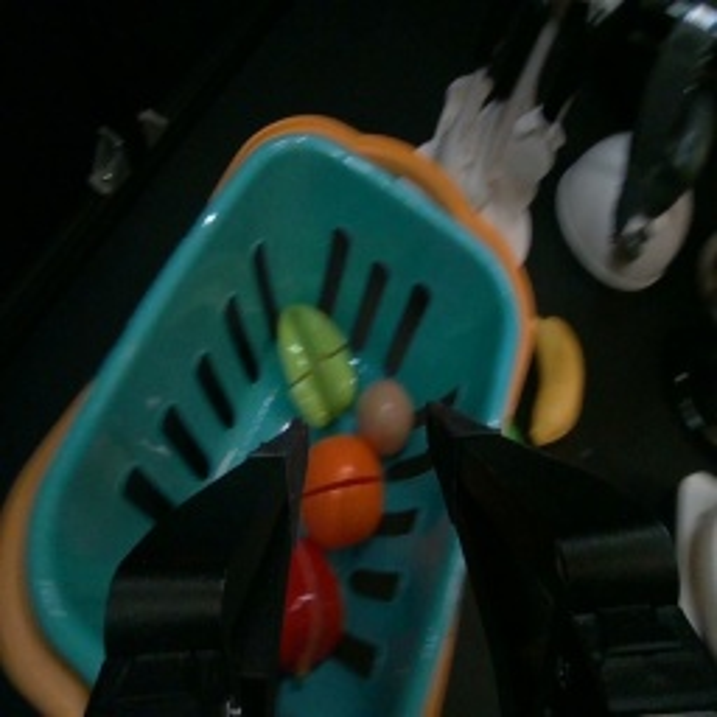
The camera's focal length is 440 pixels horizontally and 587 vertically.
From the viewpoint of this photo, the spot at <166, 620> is 69 millimetres away.
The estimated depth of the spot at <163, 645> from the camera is 69 millimetres.
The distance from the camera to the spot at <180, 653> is 69 millimetres.
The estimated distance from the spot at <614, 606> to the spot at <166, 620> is 72 millimetres.
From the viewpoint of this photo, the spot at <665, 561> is 72 millimetres away.
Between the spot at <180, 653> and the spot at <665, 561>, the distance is 79 millimetres.
